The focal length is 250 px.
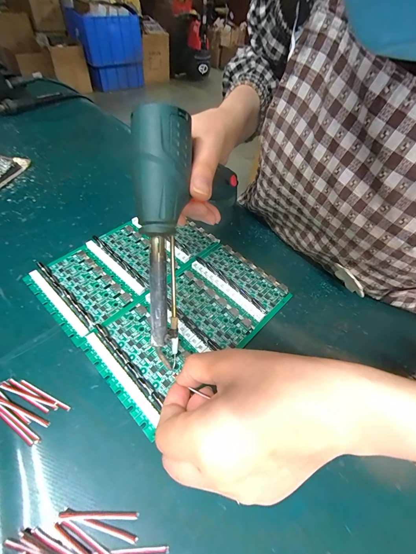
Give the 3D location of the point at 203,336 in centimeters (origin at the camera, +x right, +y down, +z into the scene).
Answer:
(-0.5, 5.4, 23.3)

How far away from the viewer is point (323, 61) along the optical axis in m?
0.173

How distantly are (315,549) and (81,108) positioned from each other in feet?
2.339

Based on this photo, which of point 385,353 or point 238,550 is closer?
point 238,550

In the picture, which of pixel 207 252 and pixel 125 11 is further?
pixel 125 11

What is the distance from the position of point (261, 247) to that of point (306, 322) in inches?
4.24

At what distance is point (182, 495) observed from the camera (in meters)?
0.168

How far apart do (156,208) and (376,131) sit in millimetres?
146

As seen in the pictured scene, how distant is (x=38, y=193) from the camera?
35.1cm

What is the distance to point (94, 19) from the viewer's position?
200.9 cm

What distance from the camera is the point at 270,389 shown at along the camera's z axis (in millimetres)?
137

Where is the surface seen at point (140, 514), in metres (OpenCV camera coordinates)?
(-0.042, 0.150, 0.161)

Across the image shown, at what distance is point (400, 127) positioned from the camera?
0.150 metres

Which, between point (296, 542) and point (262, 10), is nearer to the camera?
point (296, 542)

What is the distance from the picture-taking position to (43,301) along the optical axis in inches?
9.73

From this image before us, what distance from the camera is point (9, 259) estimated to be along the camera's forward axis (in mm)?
280

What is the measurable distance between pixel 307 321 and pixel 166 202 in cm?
17.9

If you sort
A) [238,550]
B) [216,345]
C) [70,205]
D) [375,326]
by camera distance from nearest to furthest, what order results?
[238,550] < [216,345] < [375,326] < [70,205]

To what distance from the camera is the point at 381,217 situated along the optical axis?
17.4 centimetres

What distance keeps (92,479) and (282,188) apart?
268mm

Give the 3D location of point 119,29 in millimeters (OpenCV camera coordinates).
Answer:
(-718, -2017, 2070)

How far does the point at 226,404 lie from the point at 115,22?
9.652ft

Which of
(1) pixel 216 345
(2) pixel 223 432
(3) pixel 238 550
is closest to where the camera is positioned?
(2) pixel 223 432
